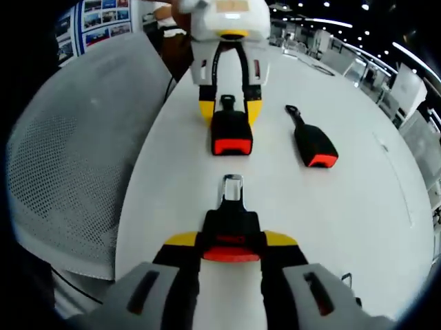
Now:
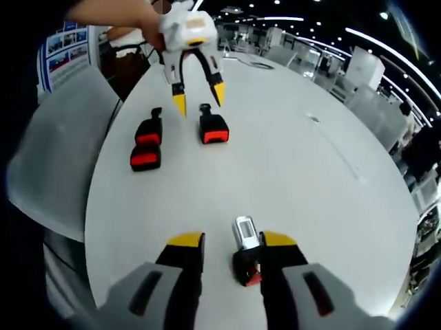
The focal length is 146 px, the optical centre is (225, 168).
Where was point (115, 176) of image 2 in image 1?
[171, 195]
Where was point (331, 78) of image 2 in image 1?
[375, 91]
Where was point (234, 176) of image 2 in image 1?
[340, 219]
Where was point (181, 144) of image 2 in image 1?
[278, 161]
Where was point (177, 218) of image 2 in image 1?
hidden
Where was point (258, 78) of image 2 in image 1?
[328, 85]
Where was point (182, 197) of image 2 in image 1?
hidden
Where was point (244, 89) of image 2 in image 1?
[322, 95]
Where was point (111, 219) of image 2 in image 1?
hidden
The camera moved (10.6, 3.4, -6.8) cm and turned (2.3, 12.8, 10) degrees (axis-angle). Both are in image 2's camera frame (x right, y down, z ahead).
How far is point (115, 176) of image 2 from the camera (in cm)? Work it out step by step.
Same point in image 1: (171, 195)
Lens distortion: too large to triangulate
Estimated depth ≈ 19.9 cm
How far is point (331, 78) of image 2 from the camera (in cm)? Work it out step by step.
Same point in image 1: (375, 91)
Lens distortion: too large to triangulate
Estimated depth ≈ 338.6 cm
